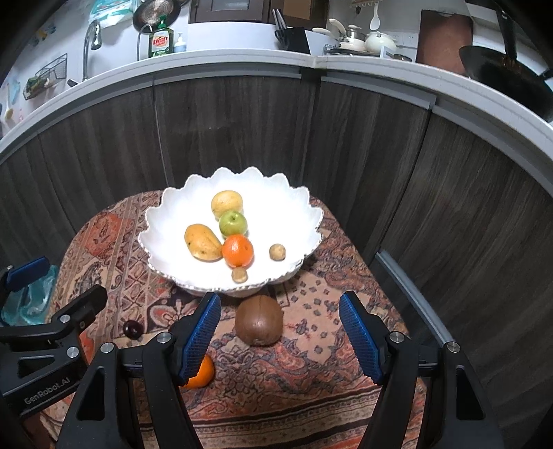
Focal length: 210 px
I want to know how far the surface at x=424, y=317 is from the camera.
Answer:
33.7 cm
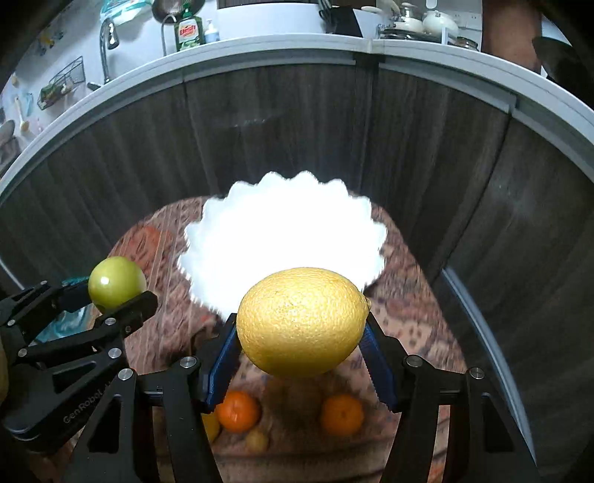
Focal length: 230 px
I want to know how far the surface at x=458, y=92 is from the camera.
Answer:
22.6 cm
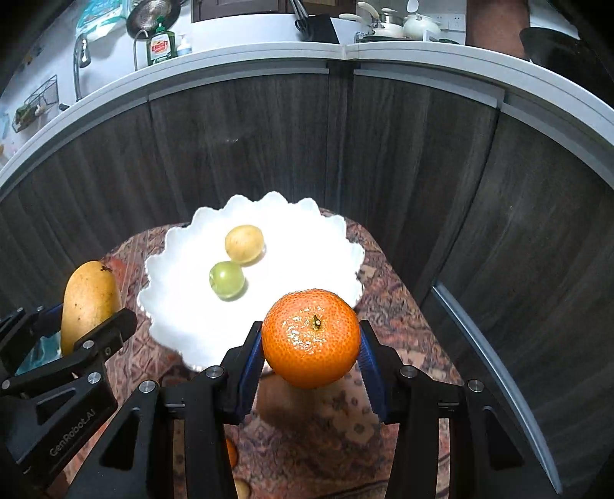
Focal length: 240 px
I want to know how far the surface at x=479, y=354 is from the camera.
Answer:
31.1 cm
